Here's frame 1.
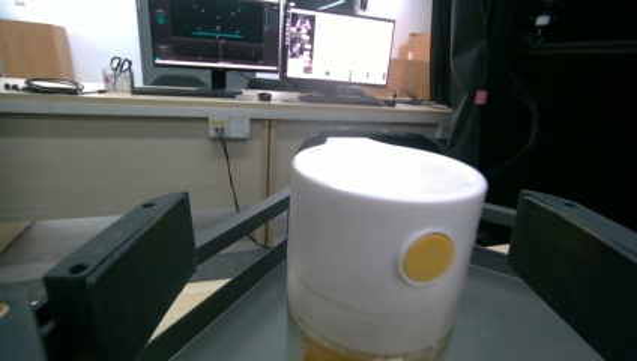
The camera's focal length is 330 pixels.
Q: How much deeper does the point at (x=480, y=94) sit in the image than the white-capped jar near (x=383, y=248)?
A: 1.29 meters
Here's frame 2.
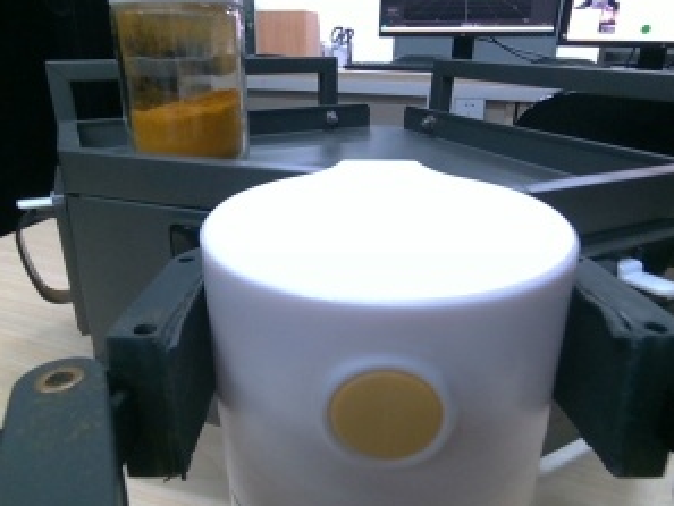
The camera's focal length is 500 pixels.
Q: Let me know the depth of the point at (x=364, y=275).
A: 0.06 meters
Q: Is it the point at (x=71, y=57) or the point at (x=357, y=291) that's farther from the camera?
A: the point at (x=71, y=57)
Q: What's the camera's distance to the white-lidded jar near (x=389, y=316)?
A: 0.06 meters
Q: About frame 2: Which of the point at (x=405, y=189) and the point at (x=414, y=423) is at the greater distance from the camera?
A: the point at (x=405, y=189)
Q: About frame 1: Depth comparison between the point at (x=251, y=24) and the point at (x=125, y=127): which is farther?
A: the point at (x=251, y=24)
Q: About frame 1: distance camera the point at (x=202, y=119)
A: 1.40 meters
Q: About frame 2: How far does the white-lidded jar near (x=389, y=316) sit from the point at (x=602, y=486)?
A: 0.22 meters
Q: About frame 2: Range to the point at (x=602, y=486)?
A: 0.22 meters
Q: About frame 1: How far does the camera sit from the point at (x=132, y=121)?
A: 1.31 meters
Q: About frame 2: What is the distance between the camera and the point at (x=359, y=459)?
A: 0.07 meters
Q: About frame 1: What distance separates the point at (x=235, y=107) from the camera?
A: 1.42 meters
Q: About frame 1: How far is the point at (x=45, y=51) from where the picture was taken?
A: 2.73 meters
